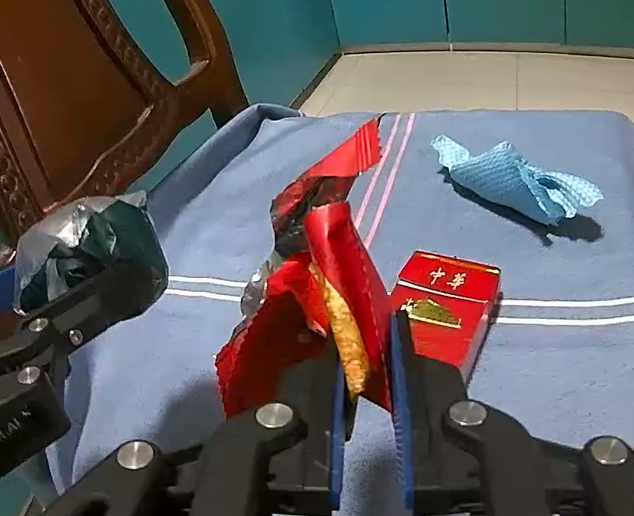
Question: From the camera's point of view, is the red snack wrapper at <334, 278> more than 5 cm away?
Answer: yes

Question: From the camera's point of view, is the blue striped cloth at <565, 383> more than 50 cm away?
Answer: no

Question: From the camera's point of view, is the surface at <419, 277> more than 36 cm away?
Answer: no

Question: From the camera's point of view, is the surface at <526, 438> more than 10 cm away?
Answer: no

